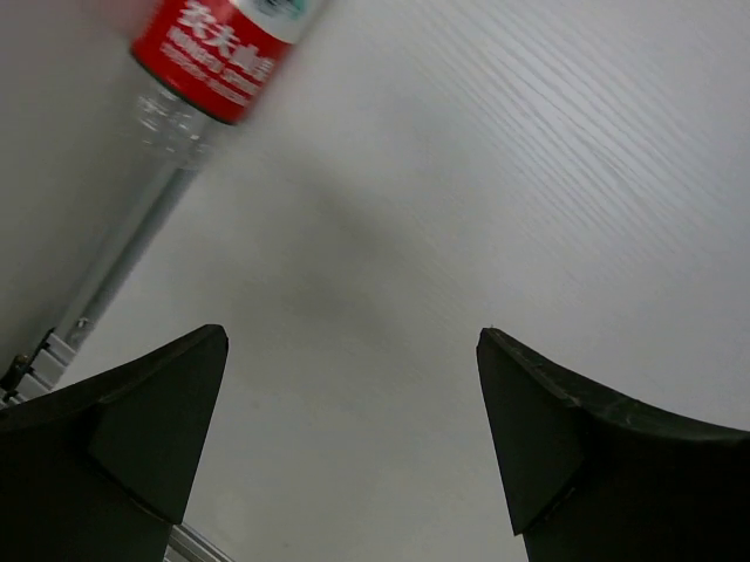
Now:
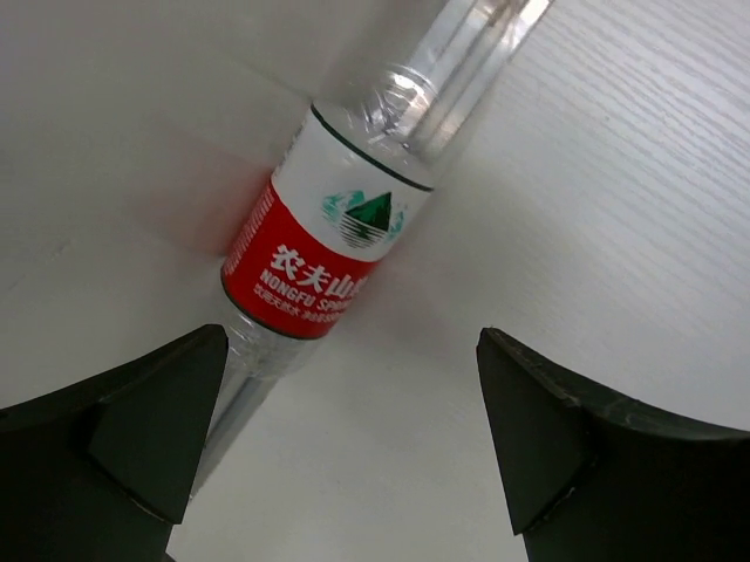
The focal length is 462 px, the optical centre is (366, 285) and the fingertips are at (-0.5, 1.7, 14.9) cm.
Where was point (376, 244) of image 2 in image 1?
[282, 15]
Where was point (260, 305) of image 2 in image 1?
[169, 65]
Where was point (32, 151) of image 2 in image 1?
out of view
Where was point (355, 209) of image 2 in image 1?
out of view
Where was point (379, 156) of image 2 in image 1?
out of view
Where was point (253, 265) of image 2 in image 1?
[163, 23]
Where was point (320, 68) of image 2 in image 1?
out of view
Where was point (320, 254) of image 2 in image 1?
[229, 13]
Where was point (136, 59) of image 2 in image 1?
out of view
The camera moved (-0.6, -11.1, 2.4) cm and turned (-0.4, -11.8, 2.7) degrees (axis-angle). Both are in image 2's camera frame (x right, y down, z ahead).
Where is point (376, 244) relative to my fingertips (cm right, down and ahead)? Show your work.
Same point in image 1: (282, 15)
Lens distortion: small
With the camera's turn undone = (282, 15) rotated by (0.4, 11.8, -2.7) degrees = (365, 18)
Shift in y = 18 - 244 = -226 px
Pixels from centre = 18 - 285 = -267 px
Depth = (focal length × move down - pixels from centre × move ahead) / shift = (462 × (-11.1) - (-267) × 2.4) / (-226) = (-5128.2 - (-640.8)) / (-226) = -4487.4 / (-226) = 19.9 cm
Right of the camera = (x - centre x) × depth / focal length = (376 - 366) × 19.9 / 462 = 0.4 cm
Down from the camera = (y - centre y) × depth / focal length = (244 - 285) × 19.9 / 462 = -1.8 cm
Offset = (right, down, depth) - fingertips = (0.4, -1.8, 19.9) - (-0.5, 1.7, 14.9) = (0.9, -3.5, 5.0) cm
Would closing now pinch that exact spot? no
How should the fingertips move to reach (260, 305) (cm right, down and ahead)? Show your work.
Same point in image 1: (169, 65)
Lens distortion: small
With the camera's turn undone = (169, 65) rotated by (0.4, 11.8, -2.7) degrees = (264, 82)
Shift in y = 82 - 305 = -223 px
Pixels from centre = 82 - 285 = -203 px
Depth = (focal length × move down - pixels from centre × move ahead) / shift = (462 × (-11.1) - (-203) × 2.4) / (-223) = (-5128.2 - (-487.2)) / (-223) = -4641 / (-223) = 20.8 cm
Right of the camera = (x - centre x) × depth / focal length = (260 - 366) × 20.8 / 462 = -4.8 cm
Down from the camera = (y - centre y) × depth / focal length = (305 - 285) × 20.8 / 462 = 0.9 cm
Offset = (right, down, depth) - fingertips = (-4.8, 0.9, 20.8) - (-0.5, 1.7, 14.9) = (-4.3, -0.8, 5.9) cm
Would closing now pinch that exact spot? no
